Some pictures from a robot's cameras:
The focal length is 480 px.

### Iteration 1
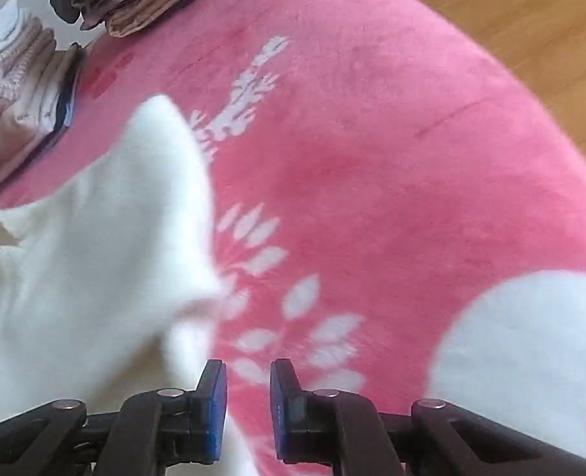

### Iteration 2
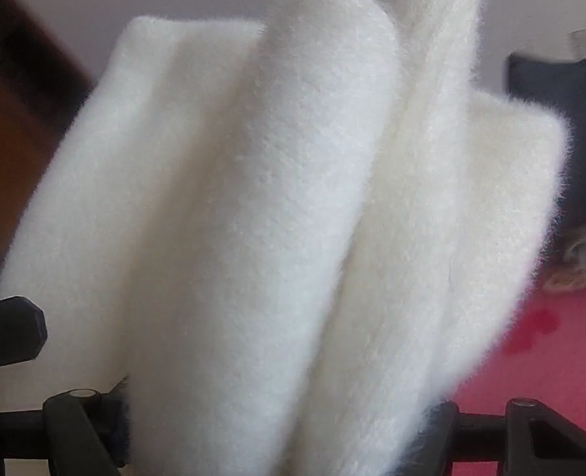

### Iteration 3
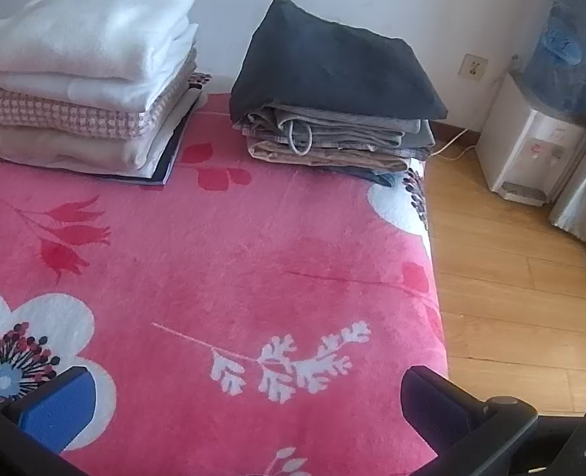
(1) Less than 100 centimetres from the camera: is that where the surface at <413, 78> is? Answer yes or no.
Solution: Yes
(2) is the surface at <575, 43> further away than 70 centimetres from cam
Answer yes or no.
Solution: Yes
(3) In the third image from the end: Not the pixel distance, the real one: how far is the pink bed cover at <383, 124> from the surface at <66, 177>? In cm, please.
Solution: 33.7 centimetres
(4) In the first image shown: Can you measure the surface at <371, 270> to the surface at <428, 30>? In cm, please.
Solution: 17.2 centimetres
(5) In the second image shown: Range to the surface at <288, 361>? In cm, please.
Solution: 7.7 centimetres
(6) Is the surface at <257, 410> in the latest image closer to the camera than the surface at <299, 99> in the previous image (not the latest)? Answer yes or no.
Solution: No
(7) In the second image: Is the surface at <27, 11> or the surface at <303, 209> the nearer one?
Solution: The surface at <303, 209>
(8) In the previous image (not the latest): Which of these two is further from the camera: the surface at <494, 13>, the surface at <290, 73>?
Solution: The surface at <494, 13>
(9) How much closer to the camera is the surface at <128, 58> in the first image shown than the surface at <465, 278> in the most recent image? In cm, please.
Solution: 77.9 centimetres
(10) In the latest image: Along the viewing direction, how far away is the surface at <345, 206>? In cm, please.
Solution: 66.2 centimetres
